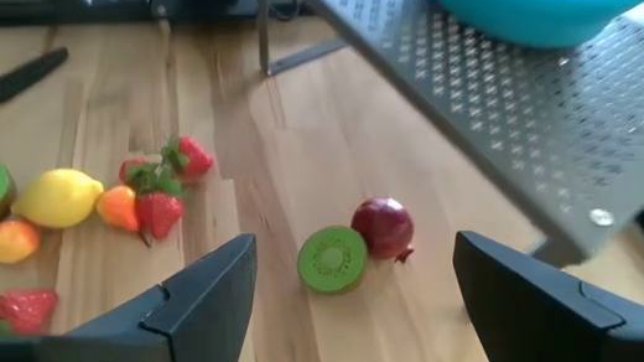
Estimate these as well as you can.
Looking down the gripper's axis, how far ahead of the tips is the red strawberry at x=24, y=308? In m, please.
=> Around 0.108 m to go.
Lateral shift needed to align the end effector with the red strawberry at x=24, y=308? In m, please.
=> 0.200 m to the left.
Please report the left/right offset of the orange fruit at x=10, y=238 from the gripper. In m, please.
=> 0.227 m to the left to line up with the orange fruit at x=10, y=238.
Is the gripper going to be short of the orange fruit at x=10, y=238 even after moving 0.3 m in the direction it points? Return a boolean.
=> false
Estimate the vertical offset, in the tool frame, from the end-effector axis to the red strawberry at x=24, y=308. In m, please.
=> Looks like 0.109 m down.
